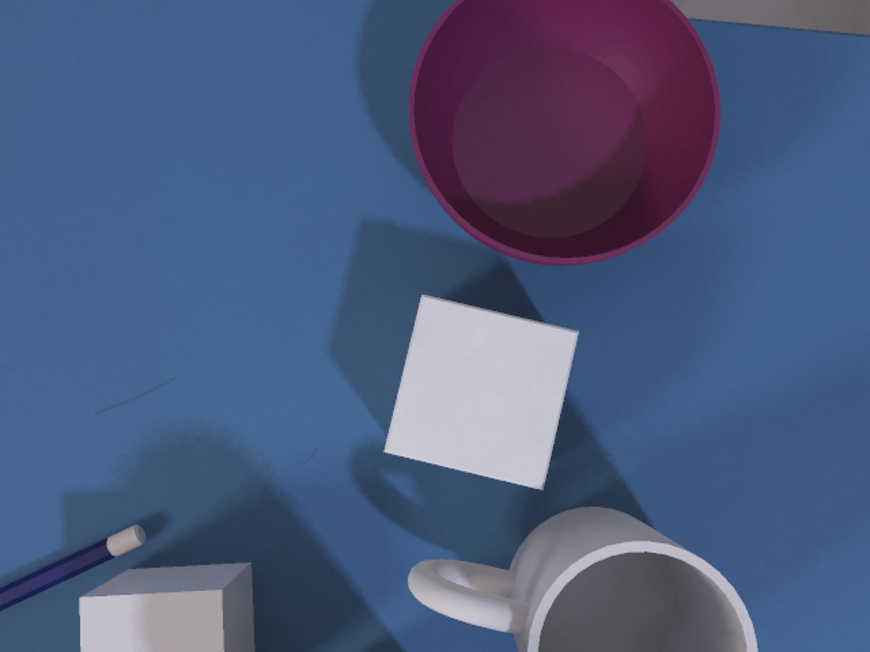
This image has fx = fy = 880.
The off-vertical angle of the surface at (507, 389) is 90°.
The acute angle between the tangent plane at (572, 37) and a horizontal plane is 54°.
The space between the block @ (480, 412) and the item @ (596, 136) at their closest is 2.0cm.
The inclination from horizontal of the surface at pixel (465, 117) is 0°.
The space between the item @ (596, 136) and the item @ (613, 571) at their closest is 8.6cm.
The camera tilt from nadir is 4°.
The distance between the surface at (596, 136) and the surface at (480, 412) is 12.1cm.
